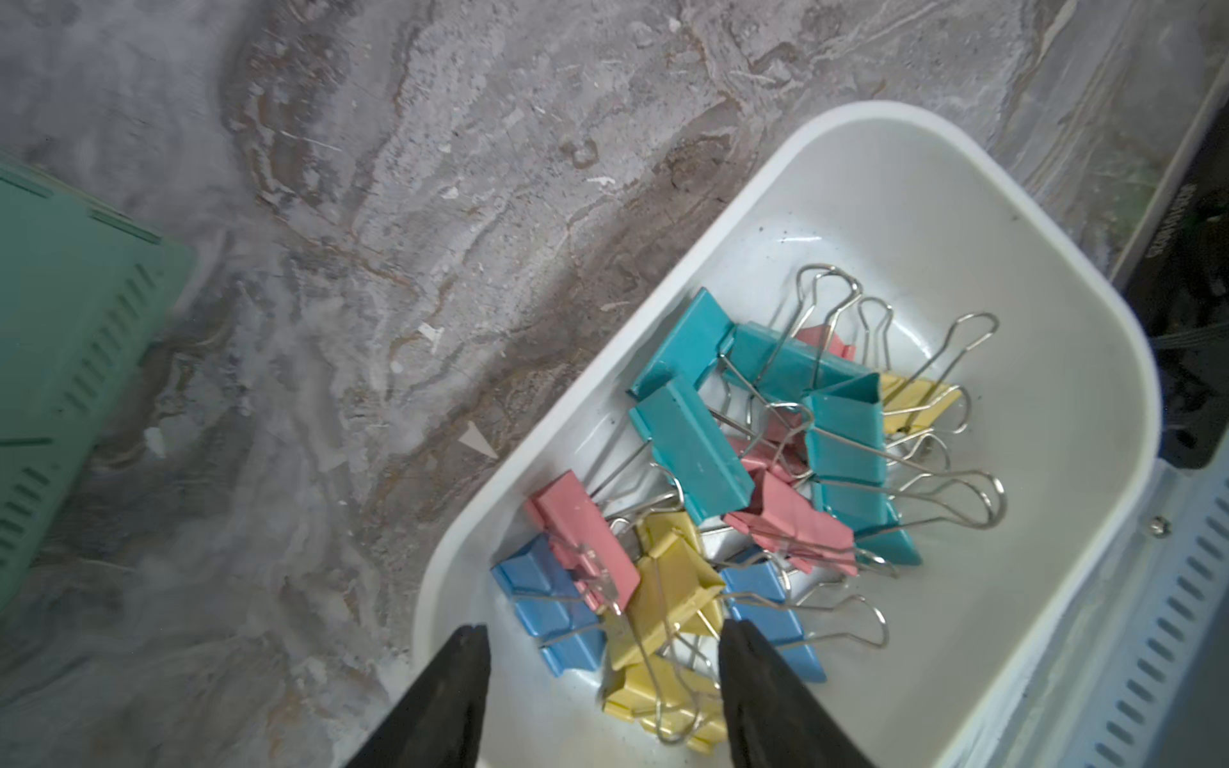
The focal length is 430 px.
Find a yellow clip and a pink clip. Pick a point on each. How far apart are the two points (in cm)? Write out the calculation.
Yellow clip: pixel (676, 574), depth ~ 17.4 cm
Pink clip: pixel (561, 507), depth ~ 16.6 cm
Difference across the image ~ 5.3 cm
Depth difference = 17.4 - 16.6 = 0.8 cm
Distance = sqrt(difference across the image**2 + depth difference**2) = sqrt(5.3**2 + 0.8**2) = 5.4 cm
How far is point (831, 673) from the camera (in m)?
0.180
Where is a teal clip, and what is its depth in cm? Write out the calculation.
Location: (672, 420)
Edge pixels: (654, 391), (730, 511)
Size in the image = sqrt((730 - 654)**2 + (511 - 391)**2) = 142 px
True size ~ 5.1 cm
Distance = focal length * true size / size in the image = 430 * 5.1 / 142 = 15.4 cm
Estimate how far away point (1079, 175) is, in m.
0.218
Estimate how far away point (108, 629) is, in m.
0.171
